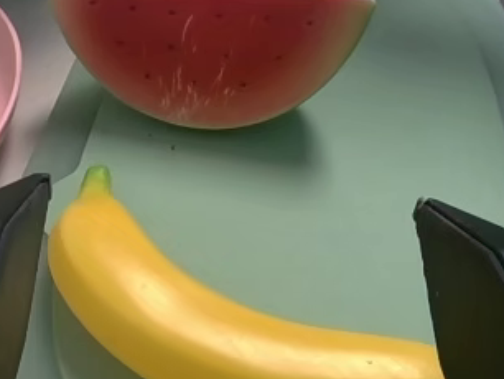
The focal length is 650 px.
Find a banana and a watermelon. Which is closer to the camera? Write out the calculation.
Banana: pixel (266, 371), depth: about 19.7 cm
Watermelon: pixel (203, 56), depth: about 27.0 cm
Comparison: 19.7 < 27.0
Answer: banana
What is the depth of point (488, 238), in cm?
10.2
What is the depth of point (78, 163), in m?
0.288
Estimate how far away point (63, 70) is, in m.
0.333
